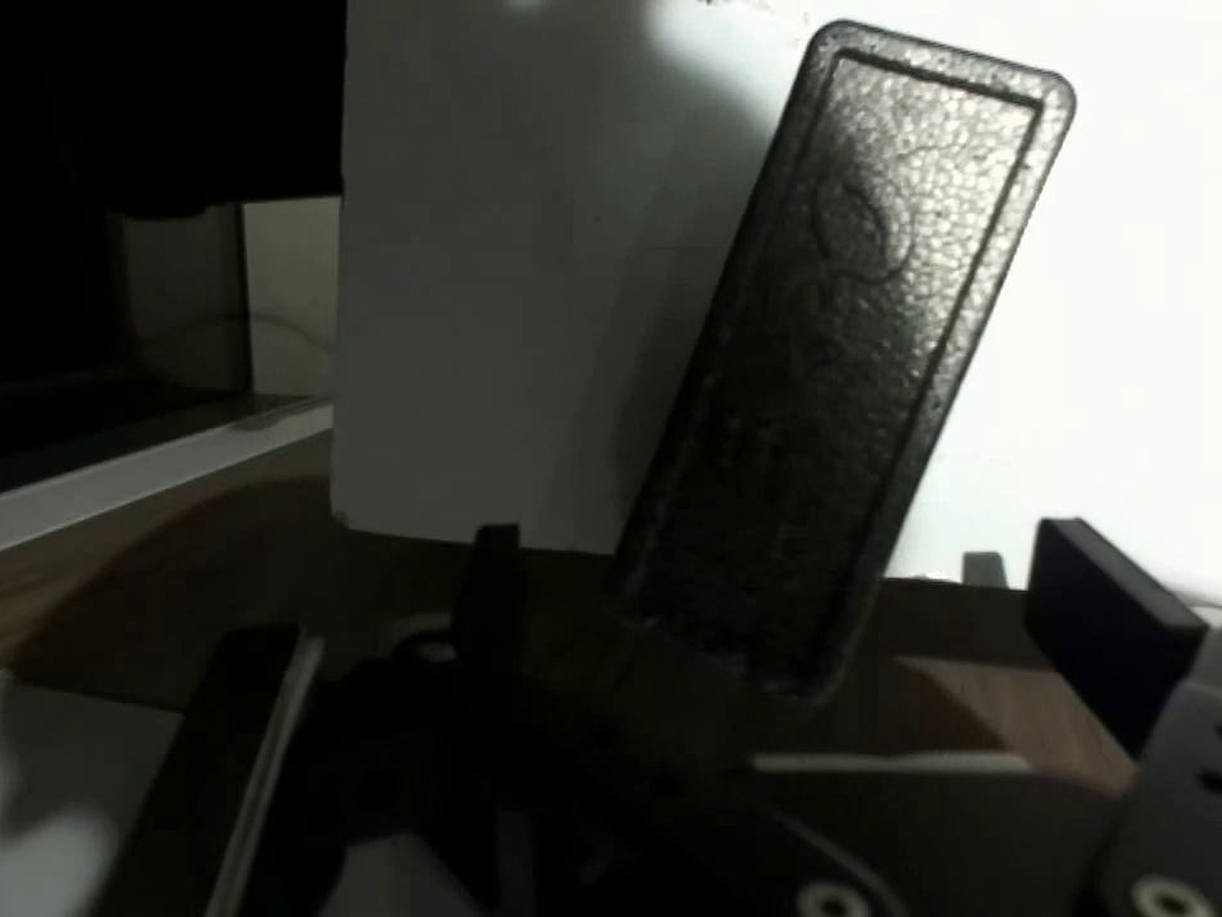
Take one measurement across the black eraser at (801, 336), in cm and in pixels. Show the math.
Actual span ~ 5.0 cm
Edges: (713, 300), (953, 398)
Span in pixels = sqrt((953 - 713)**2 + (398 - 300)**2) = 259 px
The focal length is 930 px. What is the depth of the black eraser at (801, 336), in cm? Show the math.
Distance from the camera = focal length * actual span / span in pixels = 930 * 5.0 / 259 = 18.0 cm
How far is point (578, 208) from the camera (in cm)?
22.7
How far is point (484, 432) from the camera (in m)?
0.234
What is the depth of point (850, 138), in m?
0.181
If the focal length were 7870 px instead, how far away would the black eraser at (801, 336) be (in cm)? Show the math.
Distance from the camera = focal length * actual span / span in pixels = 7870 * 5.0 / 259 = 151.9 cm
